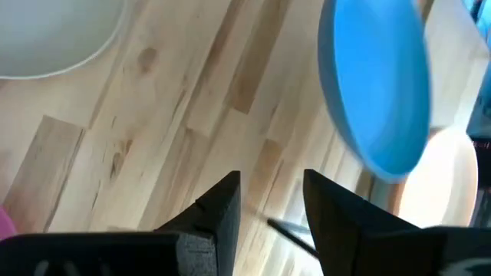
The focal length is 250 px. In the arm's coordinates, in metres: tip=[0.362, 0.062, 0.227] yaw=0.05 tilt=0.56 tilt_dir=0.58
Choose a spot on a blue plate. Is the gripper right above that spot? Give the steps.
Blue plate: at (374, 73)
Where the gripper would land: (171, 138)
Error right in the picture ~ 0.175 m
Error up in the picture ~ 0.072 m
Picture right, in the arm's axes = (cos(yaw), sin(yaw)) = (cos(0.05), sin(0.05)) = (0.999, 0.050)
Picture up, in the arm's axes = (-sin(yaw), cos(yaw)) = (-0.050, 0.999)
Move = error right * picture right + error up * picture up = 0.175 * (0.999, 0.050) + 0.072 * (-0.050, 0.999) = (0.171, 0.081) m
New position = tip + move = (0.362, 0.062) + (0.171, 0.081) = (0.533, 0.143) m
Distance to move = sqrt(0.171**2 + 0.081**2) = 0.189 m
Lined up (within 0.02 m)? 0.189 >= 0.02, so no
